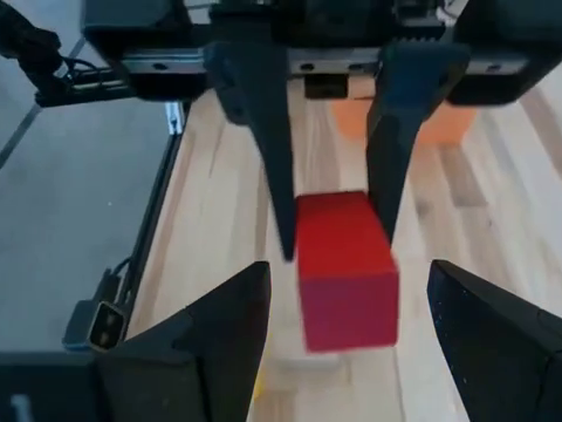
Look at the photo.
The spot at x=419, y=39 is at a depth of 147 millimetres.
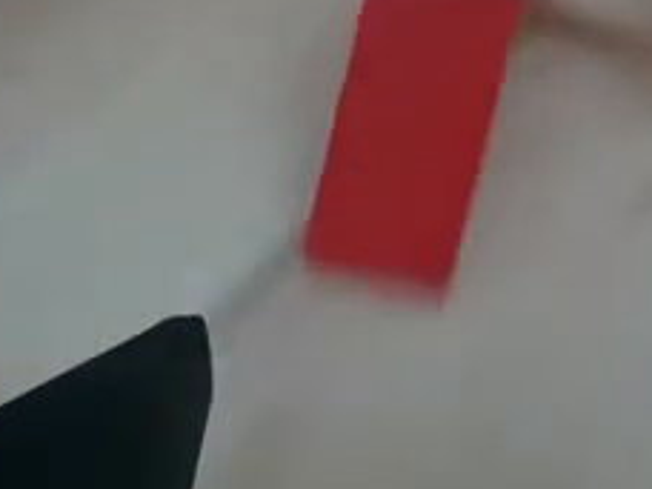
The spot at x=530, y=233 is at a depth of 187 millimetres.
